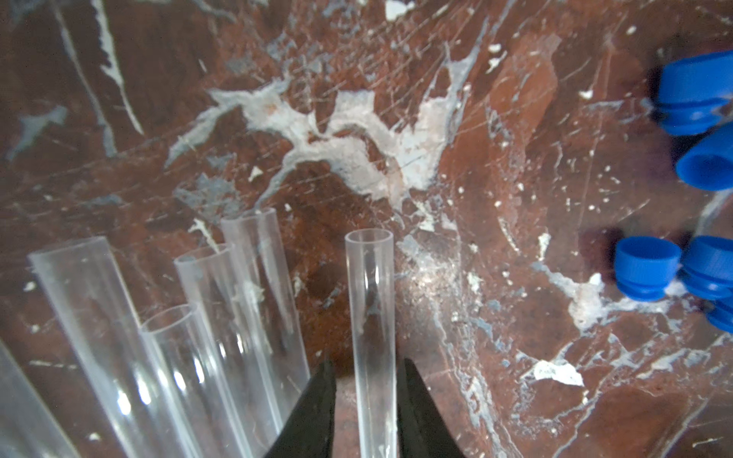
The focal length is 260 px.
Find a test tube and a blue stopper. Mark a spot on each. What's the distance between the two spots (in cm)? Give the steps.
Test tube: at (250, 231), depth: about 8.4 cm
Blue stopper: at (647, 256), depth: about 8.8 cm
Offset in the image plane: about 13.4 cm
Depth offset = 8.8 - 8.4 = 0.4 cm
Distance = sqrt(offset in the image plane^2 + depth offset^2) = sqrt(13.4^2 + 0.4^2) = 13.4 cm
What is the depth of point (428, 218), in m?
0.089
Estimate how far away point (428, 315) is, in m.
0.098
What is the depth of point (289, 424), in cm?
6.6
